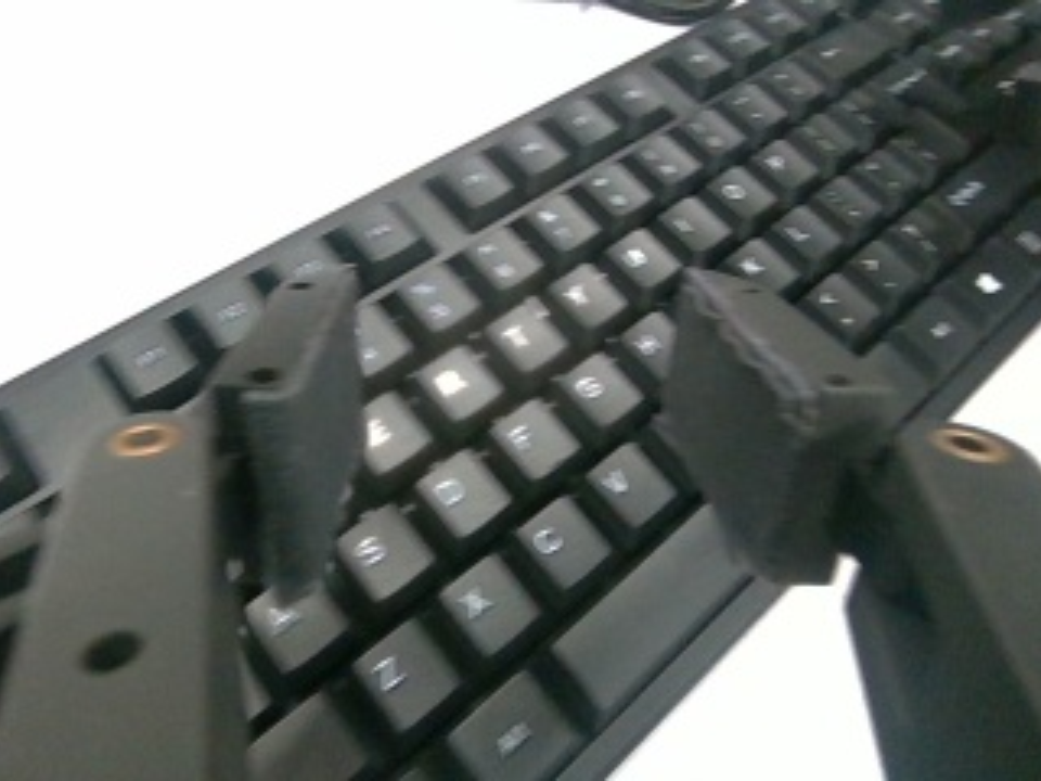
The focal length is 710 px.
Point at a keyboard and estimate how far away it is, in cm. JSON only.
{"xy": [772, 154], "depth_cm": 19.3}
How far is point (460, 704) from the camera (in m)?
0.124
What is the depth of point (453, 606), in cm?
12.8
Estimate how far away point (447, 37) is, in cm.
23.9
